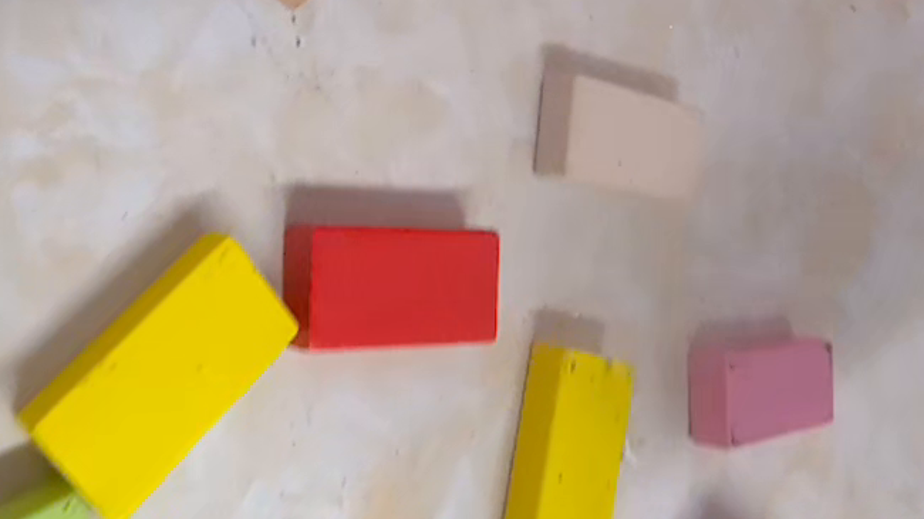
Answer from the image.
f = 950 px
- Tell me how long the yellow block at (145, 391) is, end to end. A rough figure will do. Use a full sentence.
- The maximum extent of the yellow block at (145, 391) is roughly 6 centimeters.
- Test: the yellow block at (145, 391) width greater than 2 centimeters? Write 1 for yes and 0 for no.
- 1
- How far from the camera would you say the red block at (373, 285) is? A rough figure will do. Use a full sentence.
- The camera sees the red block at (373, 285) at a depth of 24 centimeters.
